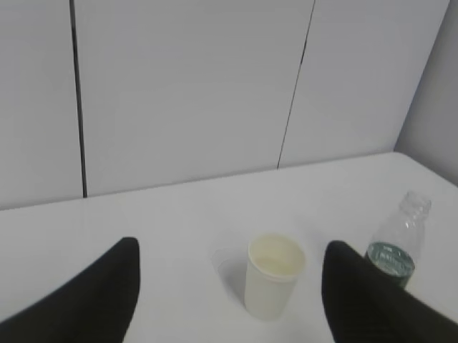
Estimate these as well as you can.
Let's figure out how wide the cup is. [millimetres] Just the number. 60
What distance is the cup from the camera at? [millimetres] Just the number. 474
